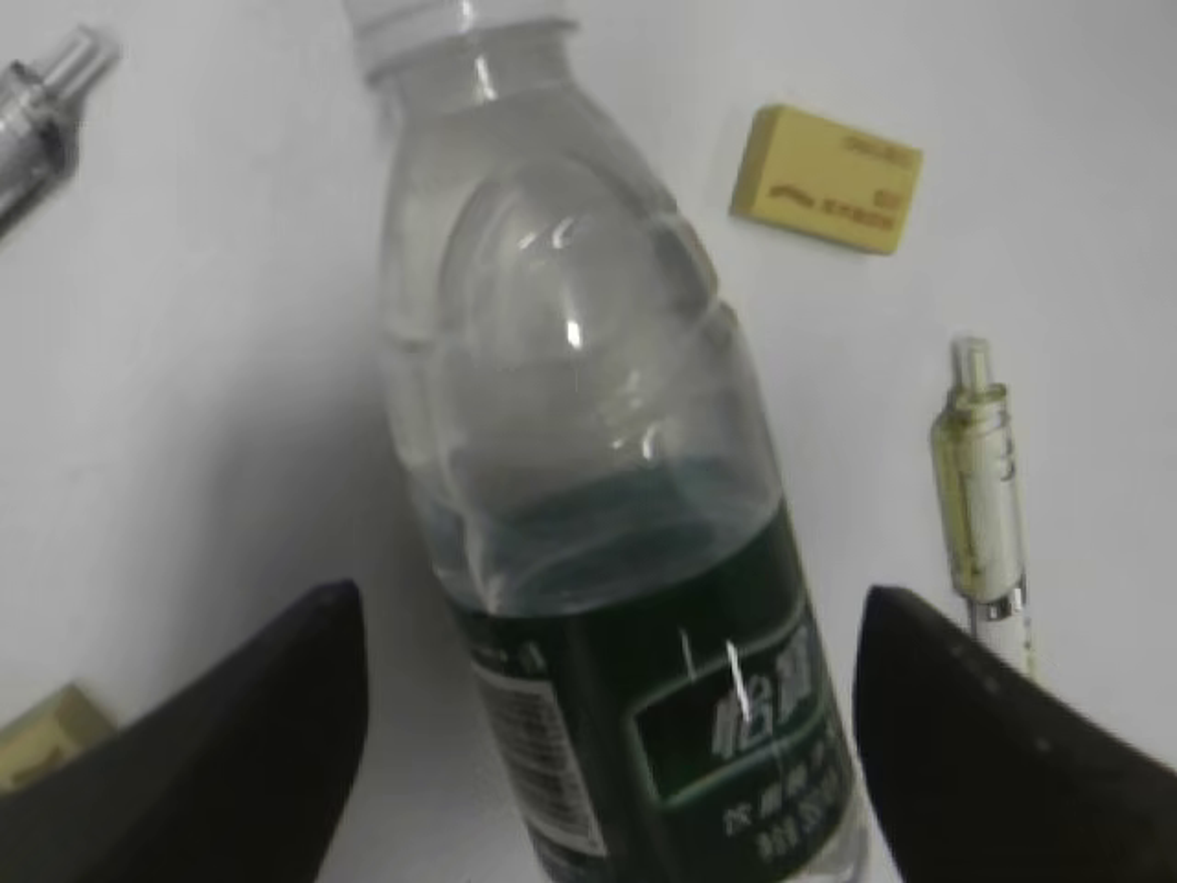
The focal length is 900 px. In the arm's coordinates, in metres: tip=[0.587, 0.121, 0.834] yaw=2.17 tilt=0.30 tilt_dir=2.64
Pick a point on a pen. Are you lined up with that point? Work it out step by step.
Pen: at (979, 499)
Spot straight below the gripper: (601, 637)
Error right in the image ≈ 0.096 m
Error up in the image ≈ -0.004 m
Image right, in the arm's axes = (cos(yaw), sin(yaw)) = (cos(2.17), sin(2.17)) = (-0.564, 0.826)
Image up, in the arm's axes = (-sin(yaw), cos(yaw)) = (-0.826, -0.564)
Move = error right * image right + error up * image up = 0.096 * (-0.564, 0.826) + (-0.004) * (-0.826, -0.564) = (-0.051, 0.082) m
New position = tip + move = (0.587, 0.121) + (-0.051, 0.082) = (0.536, 0.203) m
Length of the move = sqrt((-0.051)^2 + 0.082^2) = 0.097 m
Lined up (within 0.02 m)? 0.097 >= 0.02, so no
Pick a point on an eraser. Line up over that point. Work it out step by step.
Eraser: at (826, 179)
Spot straight below the gripper: (601, 637)
Error right in the image ≈ 0.054 m
Error up in the image ≈ 0.061 m
Image right, in the arm's axes = (cos(yaw), sin(yaw)) = (cos(2.17), sin(2.17)) = (-0.564, 0.826)
Image up, in the arm's axes = (-sin(yaw), cos(yaw)) = (-0.826, -0.564)
Move = error right * image right + error up * image up = 0.054 * (-0.564, 0.826) + 0.061 * (-0.826, -0.564) = (-0.081, 0.010) m
New position = tip + move = (0.587, 0.121) + (-0.081, 0.010) = (0.506, 0.131) m
Length of the move = sqrt((-0.081)^2 + 0.010^2) = 0.082 m
Lined up before moving (within 0.02 m)? 0.082 >= 0.02, so no
